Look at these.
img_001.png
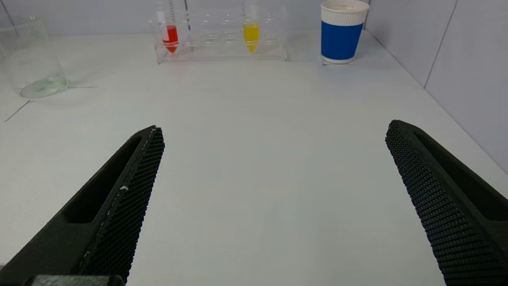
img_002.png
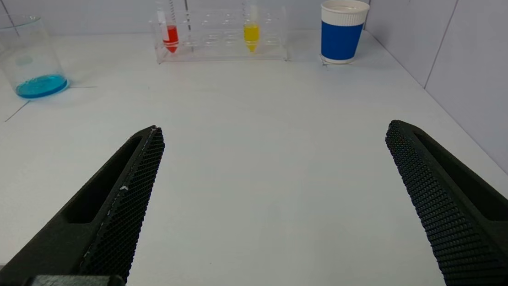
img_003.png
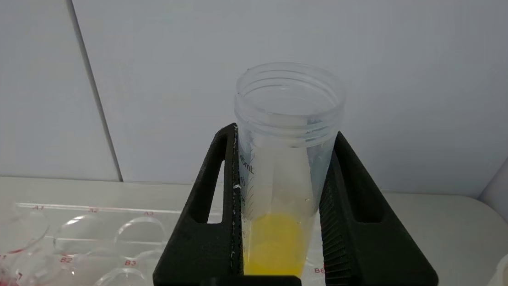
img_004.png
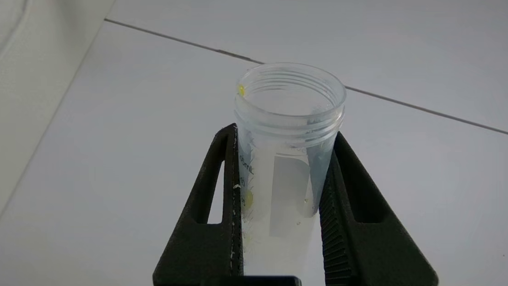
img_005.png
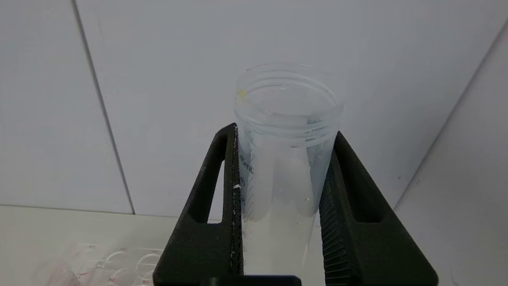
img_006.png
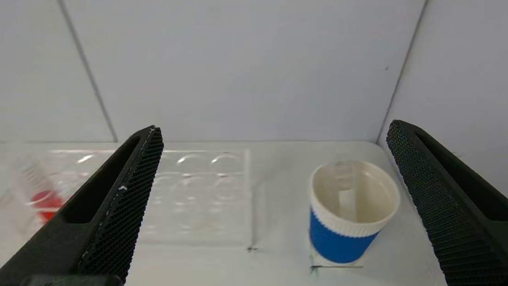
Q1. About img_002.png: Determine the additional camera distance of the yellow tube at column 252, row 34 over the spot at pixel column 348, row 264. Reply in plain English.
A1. Something like 288 mm.

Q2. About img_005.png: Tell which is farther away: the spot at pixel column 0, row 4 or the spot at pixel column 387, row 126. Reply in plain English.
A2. Farther: the spot at pixel column 387, row 126

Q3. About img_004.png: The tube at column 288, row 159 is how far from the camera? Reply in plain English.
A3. It's 130 mm away.

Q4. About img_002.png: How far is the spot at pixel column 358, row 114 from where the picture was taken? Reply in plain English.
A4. The depth is 398 mm.

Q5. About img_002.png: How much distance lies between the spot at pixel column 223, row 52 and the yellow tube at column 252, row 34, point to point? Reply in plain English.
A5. Around 64 mm.

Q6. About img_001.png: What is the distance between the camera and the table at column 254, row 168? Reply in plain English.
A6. About 318 mm.

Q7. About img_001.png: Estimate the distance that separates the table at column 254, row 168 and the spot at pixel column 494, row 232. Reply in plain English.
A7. It comes to 253 mm.

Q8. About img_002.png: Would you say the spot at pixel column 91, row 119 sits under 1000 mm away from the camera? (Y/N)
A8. Y

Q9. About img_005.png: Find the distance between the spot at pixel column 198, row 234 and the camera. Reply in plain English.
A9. I'd estimate 76 mm.

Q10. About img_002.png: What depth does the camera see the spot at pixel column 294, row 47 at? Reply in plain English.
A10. It's about 590 mm away.

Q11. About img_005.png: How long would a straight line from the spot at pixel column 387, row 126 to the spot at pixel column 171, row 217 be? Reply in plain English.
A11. 340 mm or so.

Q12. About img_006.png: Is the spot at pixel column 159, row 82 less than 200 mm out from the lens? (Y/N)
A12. N

